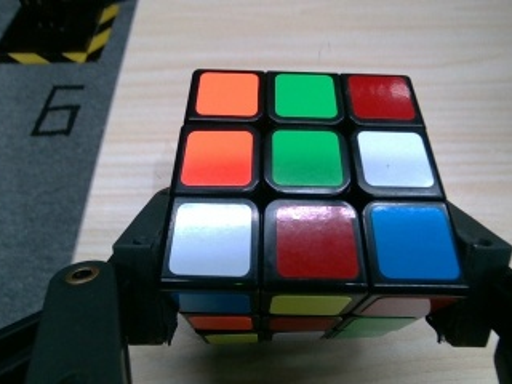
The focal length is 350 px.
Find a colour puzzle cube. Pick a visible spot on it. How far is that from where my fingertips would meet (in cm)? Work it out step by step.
Where the fingertips would meet: pixel (293, 215), depth ≈ 11.4 cm
Colour puzzle cube: pixel (309, 256), depth ≈ 6.4 cm
Forward = object depth - fingertip depth = 6.4 - 11.4 = -5.0 cm
Right of the fingertips ≈ -0.1 cm
Down from the fingertips ≈ 0.4 cm
Straight-line distance = √(forward² + right² + down²) = √((-5.0)² + (-0.1)² + 0.4²) = 5.0 cm
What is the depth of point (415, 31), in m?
0.21
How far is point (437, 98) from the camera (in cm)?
17.7
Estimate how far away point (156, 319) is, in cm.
7.1
